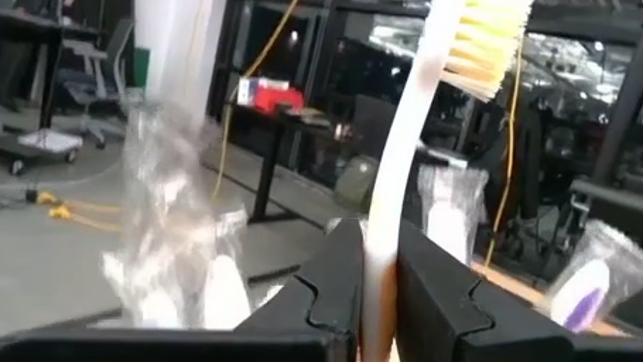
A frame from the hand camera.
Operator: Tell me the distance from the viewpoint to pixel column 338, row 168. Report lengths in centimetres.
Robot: It's roughly 406.4 cm from the lens.
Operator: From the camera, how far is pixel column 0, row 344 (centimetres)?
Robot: Estimated at 150.5 cm.
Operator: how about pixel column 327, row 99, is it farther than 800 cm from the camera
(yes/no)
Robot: No
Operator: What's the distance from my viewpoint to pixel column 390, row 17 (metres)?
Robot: Estimated at 3.796 m.
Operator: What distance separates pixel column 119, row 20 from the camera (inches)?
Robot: Approximately 151.1 in.
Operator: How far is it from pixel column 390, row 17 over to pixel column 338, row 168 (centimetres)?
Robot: My estimate is 137.0 cm.
